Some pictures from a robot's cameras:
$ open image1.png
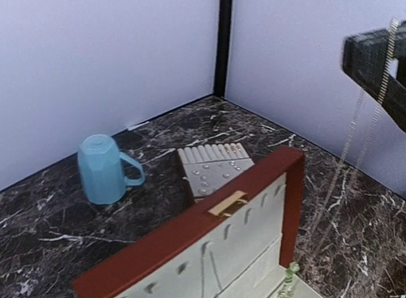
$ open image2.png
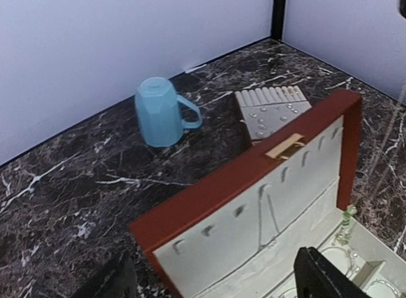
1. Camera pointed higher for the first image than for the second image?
yes
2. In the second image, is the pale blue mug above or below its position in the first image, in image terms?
above
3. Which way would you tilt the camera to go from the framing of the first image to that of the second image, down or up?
down
